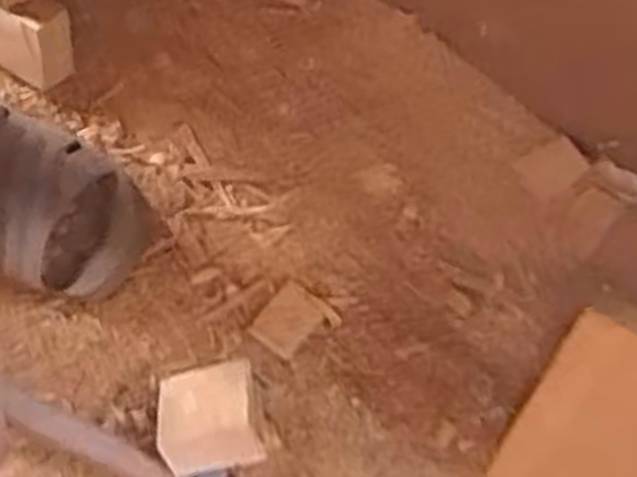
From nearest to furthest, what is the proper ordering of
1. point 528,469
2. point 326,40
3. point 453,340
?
point 528,469
point 453,340
point 326,40

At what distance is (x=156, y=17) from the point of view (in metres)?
0.786

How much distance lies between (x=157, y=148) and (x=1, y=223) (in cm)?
13.7

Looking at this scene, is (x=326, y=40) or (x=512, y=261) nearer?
(x=512, y=261)

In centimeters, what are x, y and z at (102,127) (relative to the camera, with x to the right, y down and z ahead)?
(-17.2, -8.9, 75.5)

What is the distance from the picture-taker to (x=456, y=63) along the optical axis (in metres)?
0.754

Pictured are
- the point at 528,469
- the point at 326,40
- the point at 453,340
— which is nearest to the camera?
the point at 528,469

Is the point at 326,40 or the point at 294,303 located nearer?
the point at 294,303

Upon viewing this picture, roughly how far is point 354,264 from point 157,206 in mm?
155

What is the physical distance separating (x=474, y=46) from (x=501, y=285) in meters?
0.174

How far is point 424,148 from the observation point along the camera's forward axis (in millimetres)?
735

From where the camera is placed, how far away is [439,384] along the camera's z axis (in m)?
0.661

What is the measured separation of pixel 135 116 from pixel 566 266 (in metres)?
0.346

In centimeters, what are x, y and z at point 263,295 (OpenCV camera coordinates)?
(-4.1, 4.1, 69.0)

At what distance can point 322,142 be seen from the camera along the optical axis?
2.428ft

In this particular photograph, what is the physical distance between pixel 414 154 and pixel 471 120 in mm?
51

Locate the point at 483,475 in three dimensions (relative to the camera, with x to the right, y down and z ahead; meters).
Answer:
(0.106, 0.154, 0.631)

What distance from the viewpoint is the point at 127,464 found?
1.978 feet

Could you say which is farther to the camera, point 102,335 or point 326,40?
point 326,40

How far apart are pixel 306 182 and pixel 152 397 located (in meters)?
0.200

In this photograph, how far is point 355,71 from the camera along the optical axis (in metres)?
0.757

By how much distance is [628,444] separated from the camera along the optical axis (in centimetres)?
55.9

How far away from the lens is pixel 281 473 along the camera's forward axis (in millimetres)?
625
